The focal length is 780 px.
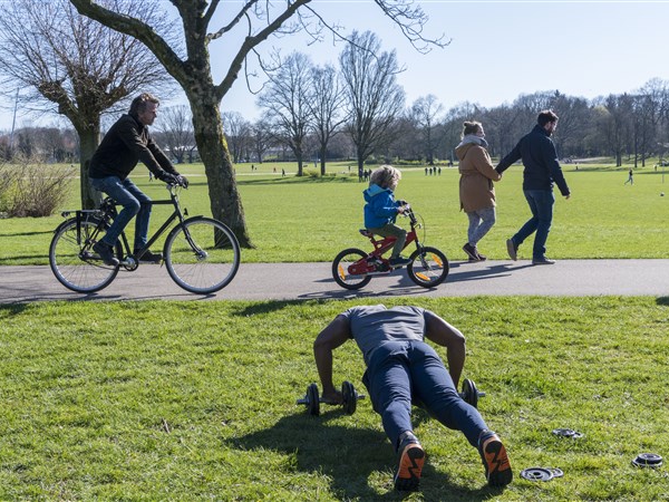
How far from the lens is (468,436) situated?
3.62m

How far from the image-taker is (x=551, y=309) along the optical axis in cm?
744

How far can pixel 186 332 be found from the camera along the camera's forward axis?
6.86 m

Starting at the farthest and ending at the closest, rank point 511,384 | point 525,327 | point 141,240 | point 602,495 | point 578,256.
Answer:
point 578,256 → point 141,240 → point 525,327 → point 511,384 → point 602,495

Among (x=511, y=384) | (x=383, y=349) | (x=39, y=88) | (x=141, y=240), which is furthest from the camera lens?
(x=39, y=88)

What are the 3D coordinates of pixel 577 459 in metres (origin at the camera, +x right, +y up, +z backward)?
(1.23, -1.05, -3.91)

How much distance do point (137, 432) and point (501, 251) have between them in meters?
9.71

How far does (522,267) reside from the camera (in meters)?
10.4

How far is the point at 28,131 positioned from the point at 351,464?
31.3m

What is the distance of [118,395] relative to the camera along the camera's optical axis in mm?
5187

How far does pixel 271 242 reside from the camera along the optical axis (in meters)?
15.3

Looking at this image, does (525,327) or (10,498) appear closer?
(10,498)

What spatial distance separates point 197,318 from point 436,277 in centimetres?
291

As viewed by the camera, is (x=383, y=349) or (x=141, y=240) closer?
(x=383, y=349)

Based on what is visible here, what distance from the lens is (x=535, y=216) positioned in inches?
424

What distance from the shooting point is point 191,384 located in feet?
17.8

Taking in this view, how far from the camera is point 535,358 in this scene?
5892mm

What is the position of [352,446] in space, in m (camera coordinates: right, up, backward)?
(0.10, -1.05, -4.19)

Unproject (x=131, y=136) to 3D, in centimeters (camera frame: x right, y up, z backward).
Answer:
(-210, 118, -811)

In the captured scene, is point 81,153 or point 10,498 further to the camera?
point 81,153

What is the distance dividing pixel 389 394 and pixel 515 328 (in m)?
3.14

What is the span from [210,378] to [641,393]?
116 inches

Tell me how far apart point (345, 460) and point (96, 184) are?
541 cm
